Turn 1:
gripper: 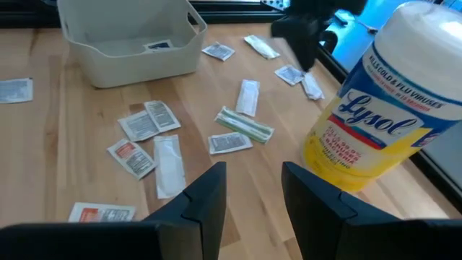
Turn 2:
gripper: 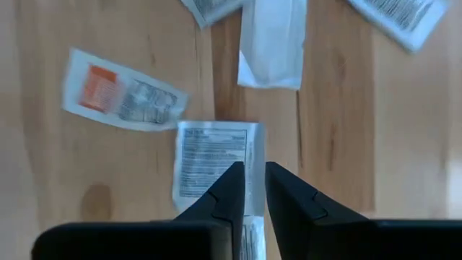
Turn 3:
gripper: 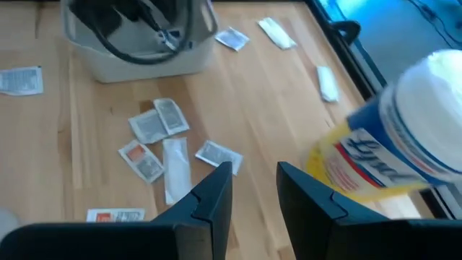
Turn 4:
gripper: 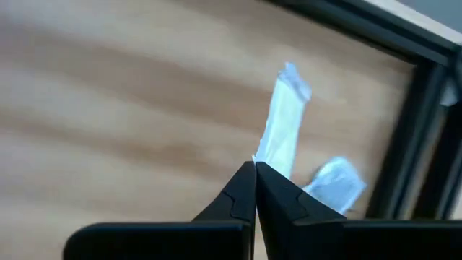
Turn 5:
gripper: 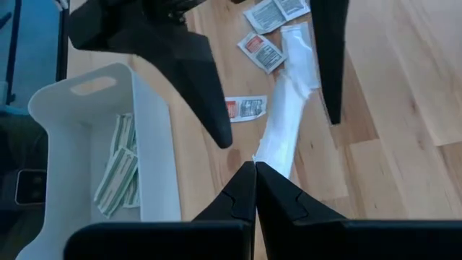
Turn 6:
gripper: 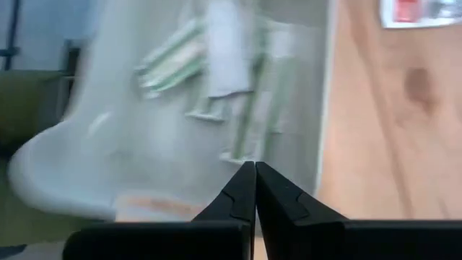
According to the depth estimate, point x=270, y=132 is eighteen centimetres from the camera.
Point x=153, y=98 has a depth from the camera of twenty centimetres.
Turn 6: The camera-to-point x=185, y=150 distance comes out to nineteen centimetres.
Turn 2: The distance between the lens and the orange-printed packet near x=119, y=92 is twelve centimetres.
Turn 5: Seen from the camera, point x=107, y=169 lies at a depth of twenty-nine centimetres.
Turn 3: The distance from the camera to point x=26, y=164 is twenty-eight centimetres.
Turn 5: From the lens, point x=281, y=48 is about twenty-nine centimetres away.
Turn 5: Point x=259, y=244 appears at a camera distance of twenty-four centimetres.
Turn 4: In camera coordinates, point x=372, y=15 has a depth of seventeen centimetres.
